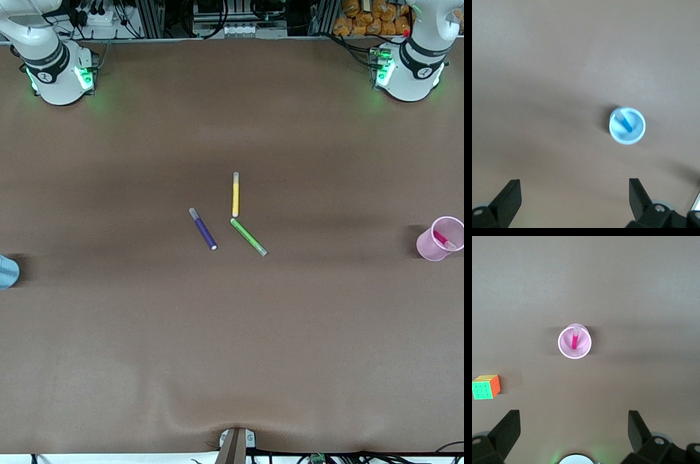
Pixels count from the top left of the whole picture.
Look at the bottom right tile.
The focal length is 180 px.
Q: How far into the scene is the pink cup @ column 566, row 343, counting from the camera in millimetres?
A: Approximately 591 millimeters.
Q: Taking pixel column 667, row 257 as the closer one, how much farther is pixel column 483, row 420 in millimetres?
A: About 126 millimeters.
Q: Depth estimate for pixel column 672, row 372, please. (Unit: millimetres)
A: Maybe 628 millimeters.
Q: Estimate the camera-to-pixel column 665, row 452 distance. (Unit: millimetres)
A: Roughly 95 millimeters from the viewpoint.
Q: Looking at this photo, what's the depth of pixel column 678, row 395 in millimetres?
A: 647 millimeters.
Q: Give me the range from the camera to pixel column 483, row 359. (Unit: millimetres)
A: Around 612 millimeters.
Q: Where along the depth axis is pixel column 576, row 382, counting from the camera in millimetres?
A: Roughly 633 millimeters.
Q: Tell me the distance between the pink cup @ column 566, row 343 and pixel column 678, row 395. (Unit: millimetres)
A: About 435 millimeters.
